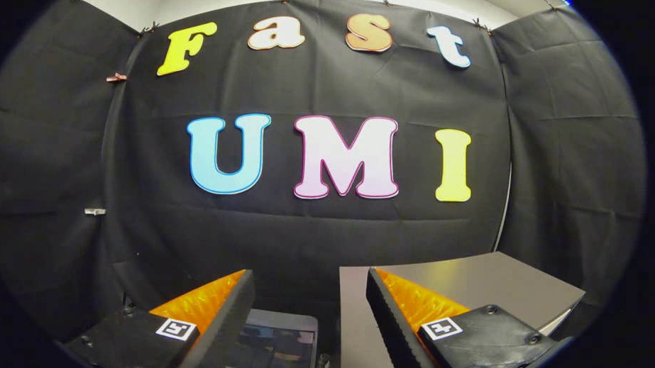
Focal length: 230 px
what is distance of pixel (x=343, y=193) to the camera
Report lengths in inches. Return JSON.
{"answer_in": 30.1}
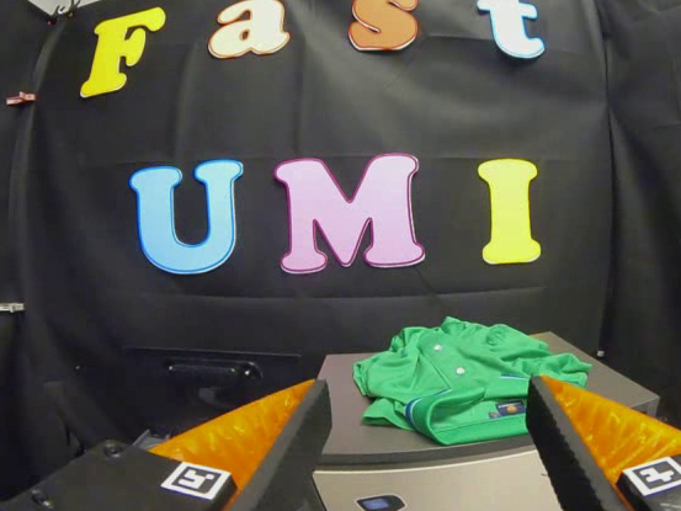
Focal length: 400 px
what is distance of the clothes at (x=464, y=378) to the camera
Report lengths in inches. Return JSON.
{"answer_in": 16.2}
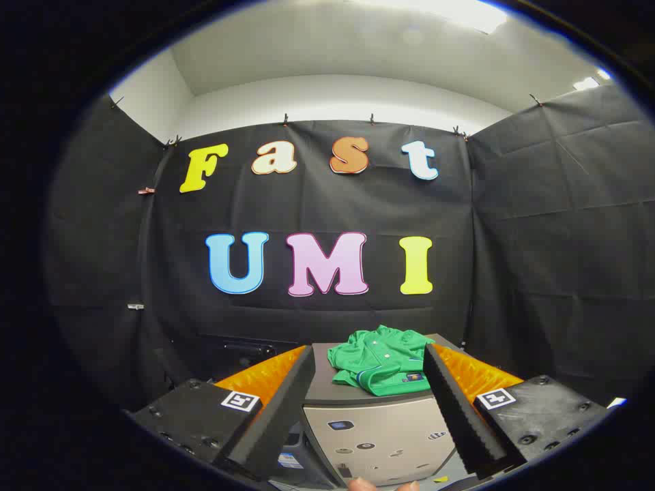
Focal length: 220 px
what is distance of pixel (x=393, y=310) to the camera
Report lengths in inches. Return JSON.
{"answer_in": 36.2}
